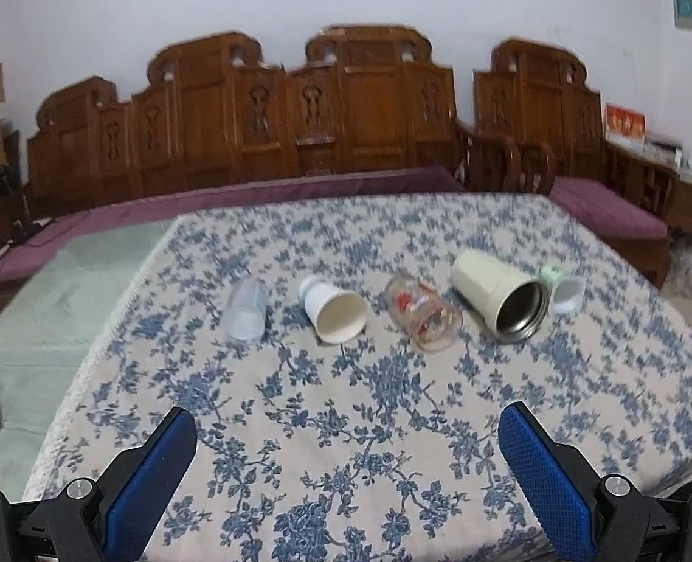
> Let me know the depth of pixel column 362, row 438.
0.348 m
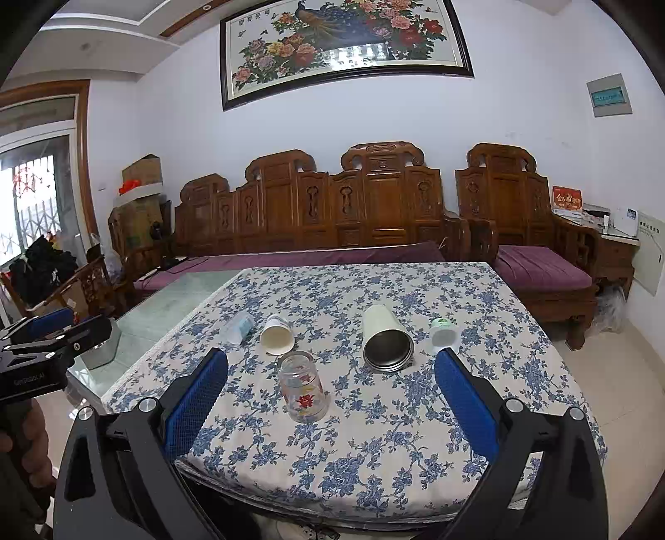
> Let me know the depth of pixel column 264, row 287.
0.874 m
